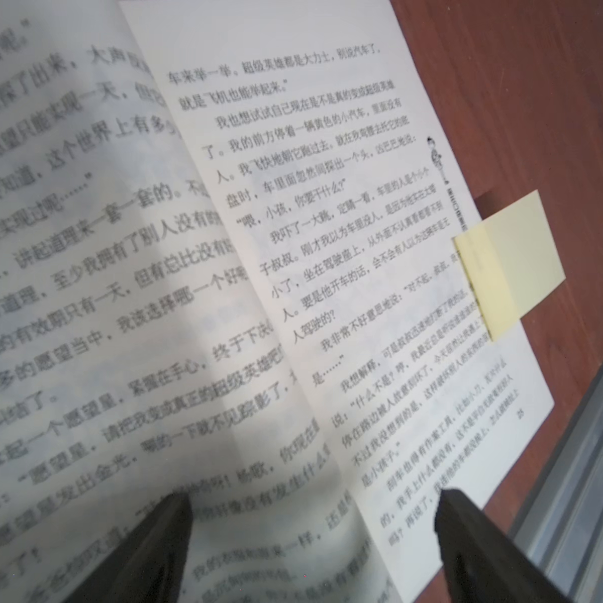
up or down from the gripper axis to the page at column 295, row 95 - up
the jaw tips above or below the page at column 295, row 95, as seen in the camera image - below
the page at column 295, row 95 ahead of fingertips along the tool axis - 0.094 metres
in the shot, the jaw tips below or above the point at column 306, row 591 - above
